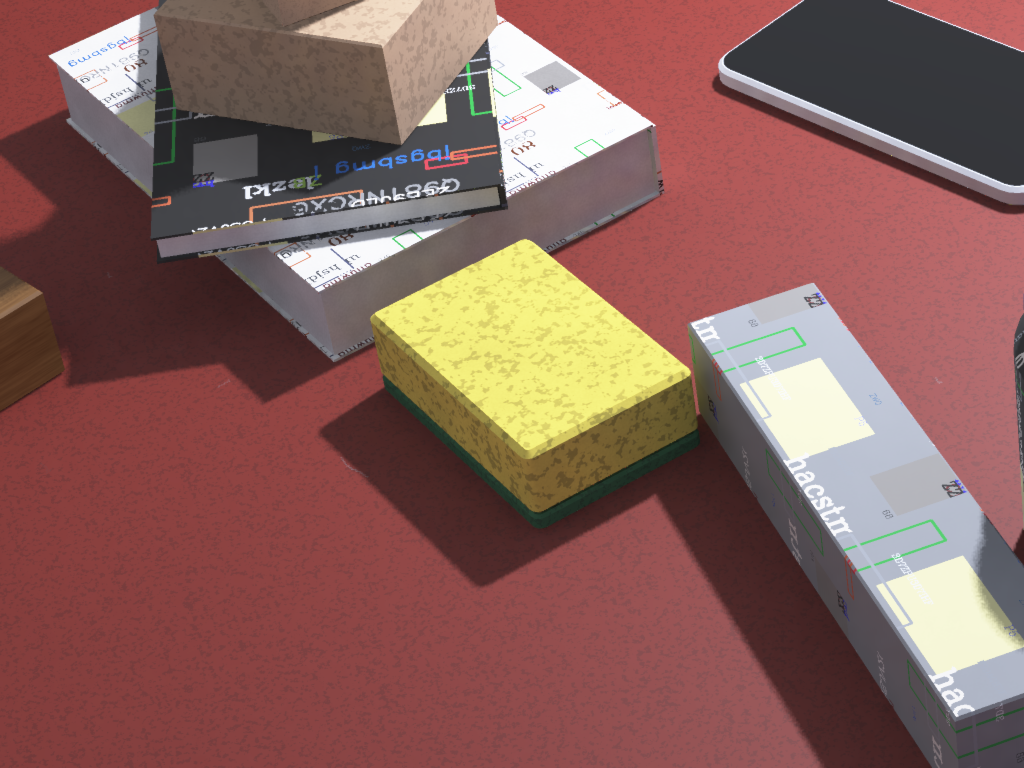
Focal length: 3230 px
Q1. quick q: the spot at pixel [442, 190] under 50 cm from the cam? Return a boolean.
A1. false

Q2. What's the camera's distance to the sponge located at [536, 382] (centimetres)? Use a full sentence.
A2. The range from the camera to the sponge located at [536, 382] is 103.1 cm.

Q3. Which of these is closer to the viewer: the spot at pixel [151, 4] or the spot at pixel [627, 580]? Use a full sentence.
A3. Between the spot at pixel [151, 4] and the spot at pixel [627, 580], the one more in the foreground is the spot at pixel [627, 580].

